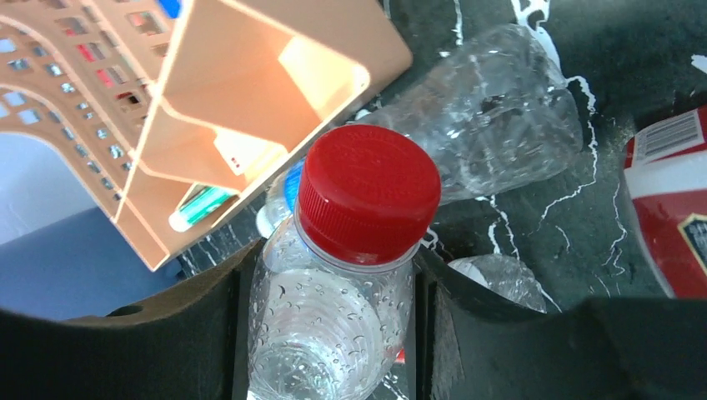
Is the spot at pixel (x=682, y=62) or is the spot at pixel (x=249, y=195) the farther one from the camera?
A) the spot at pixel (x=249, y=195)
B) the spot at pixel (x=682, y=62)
A)
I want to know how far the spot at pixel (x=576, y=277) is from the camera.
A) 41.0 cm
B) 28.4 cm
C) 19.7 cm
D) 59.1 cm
C)
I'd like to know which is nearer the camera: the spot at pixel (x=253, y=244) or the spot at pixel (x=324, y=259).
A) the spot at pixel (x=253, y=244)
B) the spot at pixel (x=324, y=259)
B)
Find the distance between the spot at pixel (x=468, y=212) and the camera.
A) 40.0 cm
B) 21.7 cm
B)
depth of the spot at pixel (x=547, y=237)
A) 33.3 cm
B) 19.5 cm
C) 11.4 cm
B)
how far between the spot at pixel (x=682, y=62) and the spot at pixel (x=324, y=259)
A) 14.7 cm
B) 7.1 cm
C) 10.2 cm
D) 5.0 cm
A)
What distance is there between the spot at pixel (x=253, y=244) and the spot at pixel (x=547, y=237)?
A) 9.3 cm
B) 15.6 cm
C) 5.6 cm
B)
